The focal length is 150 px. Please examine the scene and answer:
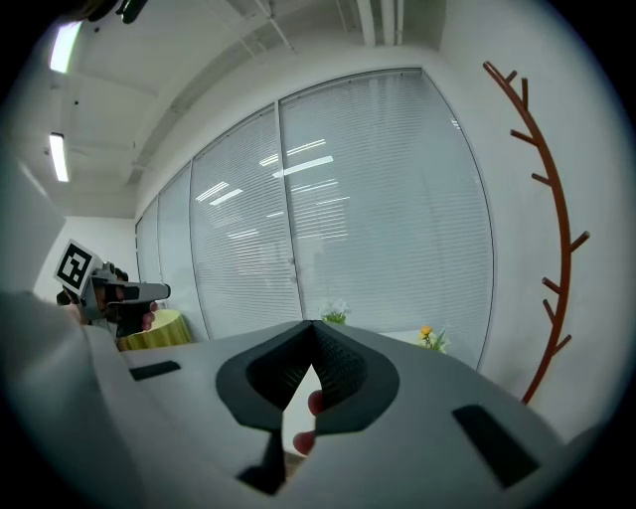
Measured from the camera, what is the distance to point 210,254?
1094 mm

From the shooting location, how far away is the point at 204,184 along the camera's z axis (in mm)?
1112

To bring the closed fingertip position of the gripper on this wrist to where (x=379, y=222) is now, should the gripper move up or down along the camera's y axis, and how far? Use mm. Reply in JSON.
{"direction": "up", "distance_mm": 192}

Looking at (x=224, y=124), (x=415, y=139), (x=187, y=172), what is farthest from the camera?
(x=187, y=172)

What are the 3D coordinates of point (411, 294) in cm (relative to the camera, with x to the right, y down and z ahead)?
(47.5, 22.1, 65.9)

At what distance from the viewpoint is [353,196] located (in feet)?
2.436

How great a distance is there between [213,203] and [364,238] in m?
1.185

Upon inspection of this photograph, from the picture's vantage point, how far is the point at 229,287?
103.7 cm

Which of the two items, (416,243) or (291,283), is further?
(291,283)

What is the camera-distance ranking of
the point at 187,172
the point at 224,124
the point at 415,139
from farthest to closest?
the point at 187,172 → the point at 224,124 → the point at 415,139

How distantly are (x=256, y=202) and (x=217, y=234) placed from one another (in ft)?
1.485

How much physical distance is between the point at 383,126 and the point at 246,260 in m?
1.184

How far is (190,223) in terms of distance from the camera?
3.893ft

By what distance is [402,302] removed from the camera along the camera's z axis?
67.3cm

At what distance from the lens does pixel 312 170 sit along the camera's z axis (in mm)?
805

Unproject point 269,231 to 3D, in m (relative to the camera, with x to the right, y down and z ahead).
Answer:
(-0.286, -0.118, 0.897)

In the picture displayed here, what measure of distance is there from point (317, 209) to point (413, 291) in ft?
2.165

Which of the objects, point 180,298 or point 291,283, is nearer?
point 291,283

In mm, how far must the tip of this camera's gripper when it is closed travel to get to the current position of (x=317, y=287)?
730

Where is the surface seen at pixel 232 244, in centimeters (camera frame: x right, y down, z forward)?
(-61.0, -4.5, 100.5)

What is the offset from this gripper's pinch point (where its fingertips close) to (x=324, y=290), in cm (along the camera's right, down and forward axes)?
(5.2, 16.9, 70.1)

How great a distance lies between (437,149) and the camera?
582 millimetres

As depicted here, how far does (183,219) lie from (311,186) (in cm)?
139.6

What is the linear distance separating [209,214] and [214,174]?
0.352 m

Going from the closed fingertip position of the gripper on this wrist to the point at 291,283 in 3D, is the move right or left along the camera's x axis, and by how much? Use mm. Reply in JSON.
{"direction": "left", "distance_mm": 138}

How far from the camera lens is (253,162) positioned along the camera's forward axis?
0.930 m

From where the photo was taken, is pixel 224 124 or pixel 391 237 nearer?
pixel 391 237
